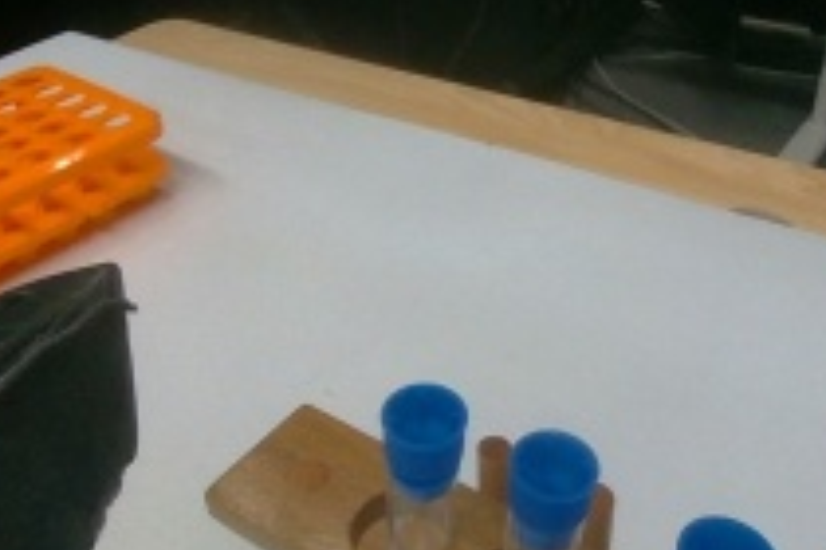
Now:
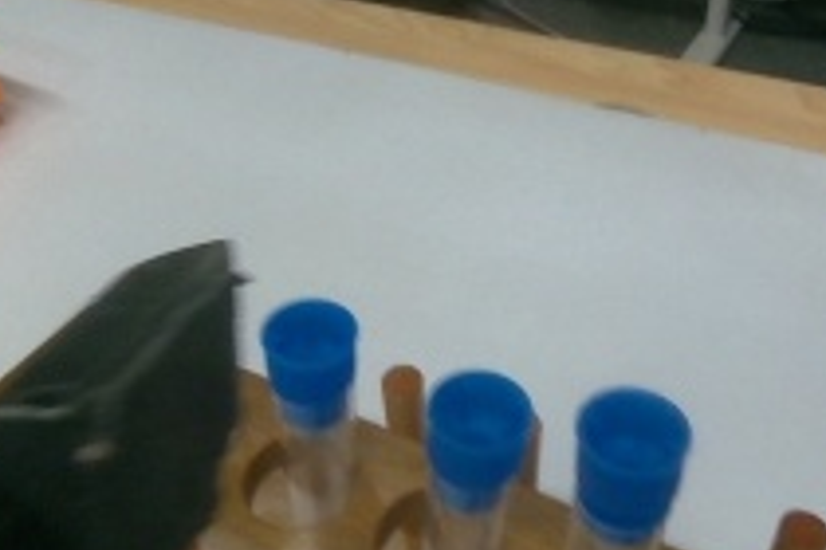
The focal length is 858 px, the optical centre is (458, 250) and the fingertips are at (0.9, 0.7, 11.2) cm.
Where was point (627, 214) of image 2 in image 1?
[770, 326]
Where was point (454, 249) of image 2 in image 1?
[586, 349]
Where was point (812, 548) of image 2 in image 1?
out of view
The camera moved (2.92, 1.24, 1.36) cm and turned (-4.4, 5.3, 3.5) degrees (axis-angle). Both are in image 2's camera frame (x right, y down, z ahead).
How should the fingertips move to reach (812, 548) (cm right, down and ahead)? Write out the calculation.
In image 1: out of view, so can't triangulate
Depth ≈ 15.8 cm
Right of the camera = (x - centre x) · depth / focal length = (812 - 458) · 15.8 / 858 = 6.5 cm
Down from the camera = (y - centre y) · depth / focal length = (548 - 250) · 15.8 / 858 = 5.5 cm
Offset = (right, down, depth) - fingertips = (6.5, 5.5, 15.8) - (0.9, 0.7, 11.2) = (5.6, 4.8, 4.6) cm
Between the fingers? no
